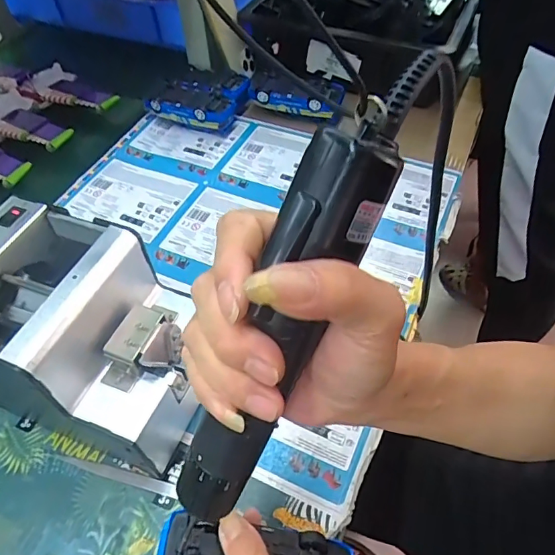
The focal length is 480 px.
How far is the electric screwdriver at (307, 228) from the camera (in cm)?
20.8
